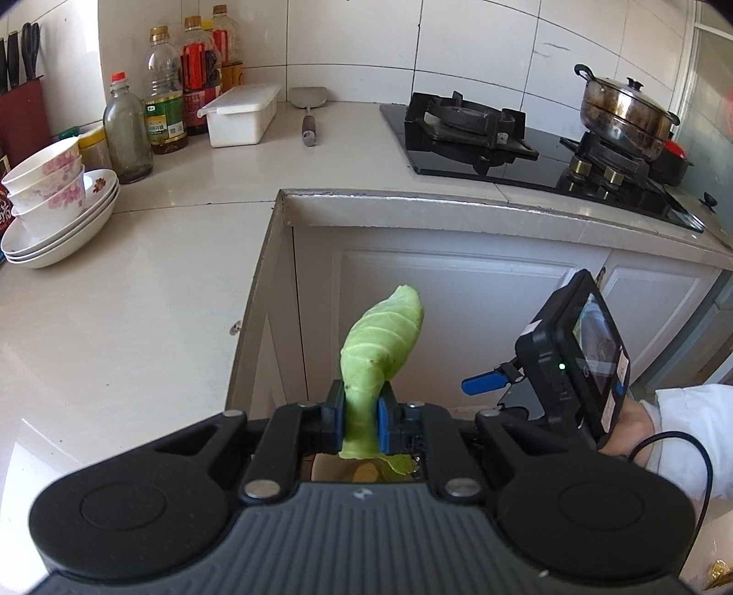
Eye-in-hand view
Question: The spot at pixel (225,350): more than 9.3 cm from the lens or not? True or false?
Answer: True

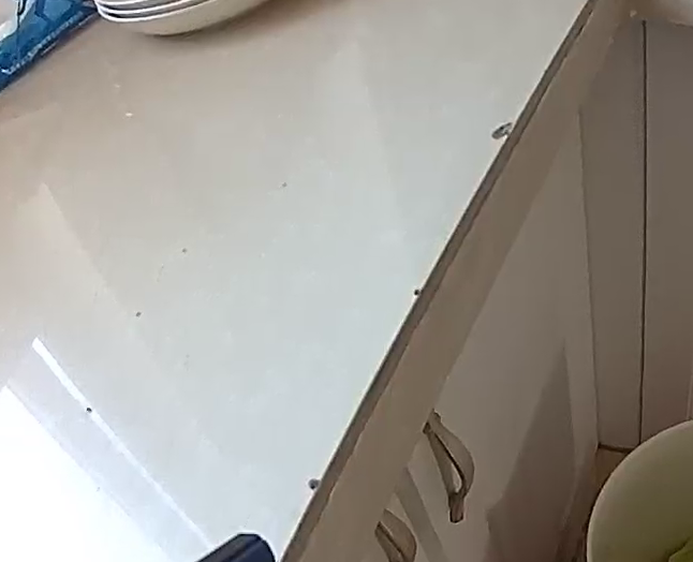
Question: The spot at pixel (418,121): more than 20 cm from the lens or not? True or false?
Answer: True

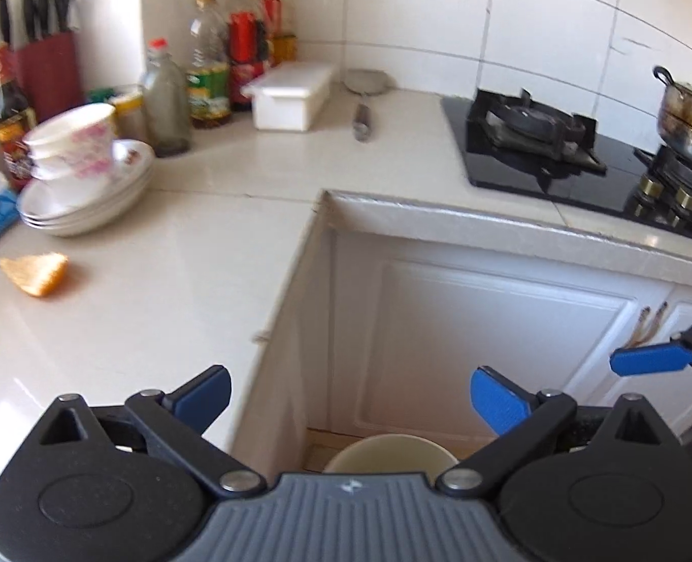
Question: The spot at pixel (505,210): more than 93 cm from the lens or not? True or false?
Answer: False

